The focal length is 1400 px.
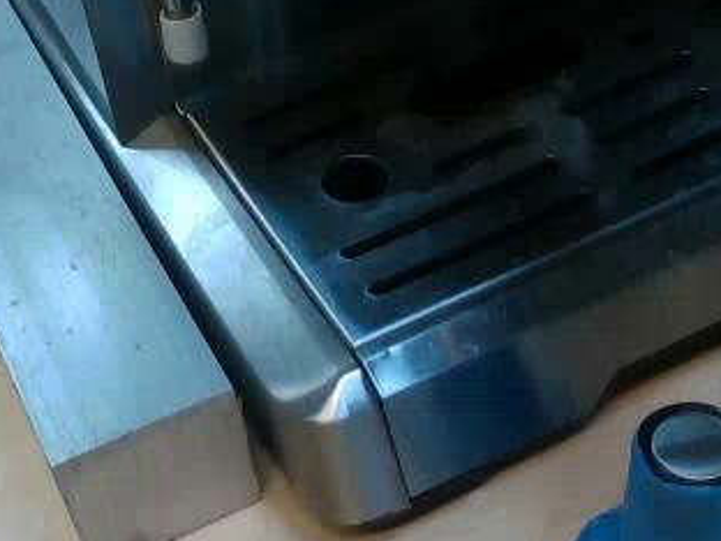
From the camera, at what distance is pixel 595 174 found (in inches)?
15.33

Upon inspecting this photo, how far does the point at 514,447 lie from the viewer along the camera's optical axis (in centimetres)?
37.9

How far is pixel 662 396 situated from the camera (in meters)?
0.407

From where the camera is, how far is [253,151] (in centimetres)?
40.9

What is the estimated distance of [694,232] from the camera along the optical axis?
376 mm

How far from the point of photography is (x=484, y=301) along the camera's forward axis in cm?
36.3

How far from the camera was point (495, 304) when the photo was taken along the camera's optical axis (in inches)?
14.29

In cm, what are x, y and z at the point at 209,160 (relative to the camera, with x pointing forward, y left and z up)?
(41.1, 4.4, 3.2)

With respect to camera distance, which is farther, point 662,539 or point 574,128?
point 574,128

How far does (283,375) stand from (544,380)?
69mm

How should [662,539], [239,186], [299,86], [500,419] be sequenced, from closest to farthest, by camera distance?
[662,539] < [500,419] < [239,186] < [299,86]

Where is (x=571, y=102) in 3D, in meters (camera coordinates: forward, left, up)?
(0.411, -0.060, 0.047)

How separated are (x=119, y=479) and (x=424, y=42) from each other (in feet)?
0.549

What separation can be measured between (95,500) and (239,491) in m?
0.044

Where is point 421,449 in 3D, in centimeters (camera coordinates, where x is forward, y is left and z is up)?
(36.2, -1.6, -4.6)

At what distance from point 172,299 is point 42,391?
4.4 cm

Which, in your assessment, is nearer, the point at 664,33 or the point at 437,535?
the point at 437,535

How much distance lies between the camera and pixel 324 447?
0.352 m

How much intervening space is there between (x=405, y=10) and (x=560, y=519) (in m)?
0.166

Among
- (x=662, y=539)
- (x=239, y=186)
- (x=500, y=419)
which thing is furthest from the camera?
(x=239, y=186)

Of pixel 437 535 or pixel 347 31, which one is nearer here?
pixel 437 535

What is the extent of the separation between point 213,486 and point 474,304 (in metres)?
0.087

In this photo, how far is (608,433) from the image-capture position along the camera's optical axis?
399 mm
